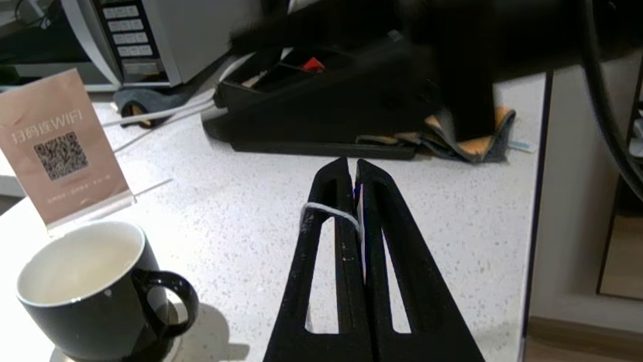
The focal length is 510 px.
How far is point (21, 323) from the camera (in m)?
0.463
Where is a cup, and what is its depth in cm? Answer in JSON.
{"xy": [88, 298], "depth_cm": 32.4}
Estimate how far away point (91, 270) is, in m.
0.379
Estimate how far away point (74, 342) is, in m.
0.345
